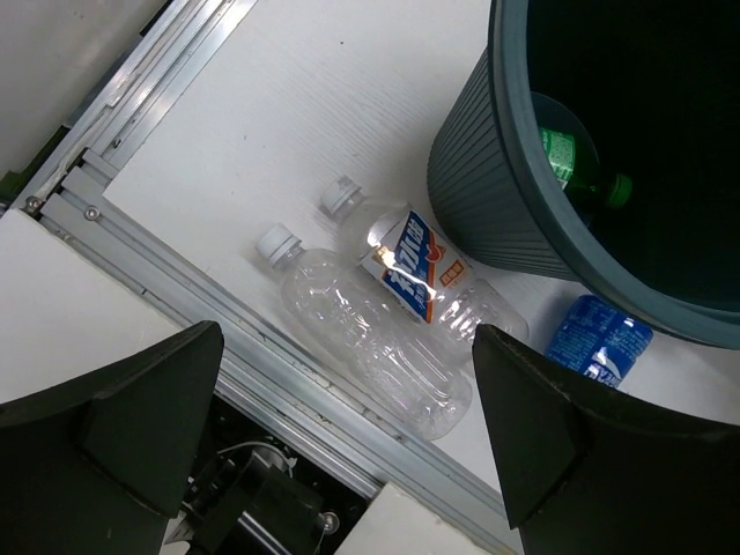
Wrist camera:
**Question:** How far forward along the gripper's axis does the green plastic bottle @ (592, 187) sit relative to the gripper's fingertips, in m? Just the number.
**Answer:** 0.233

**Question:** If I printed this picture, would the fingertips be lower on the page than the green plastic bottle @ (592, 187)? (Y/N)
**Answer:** Y

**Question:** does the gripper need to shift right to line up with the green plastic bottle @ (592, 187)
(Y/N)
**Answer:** Y

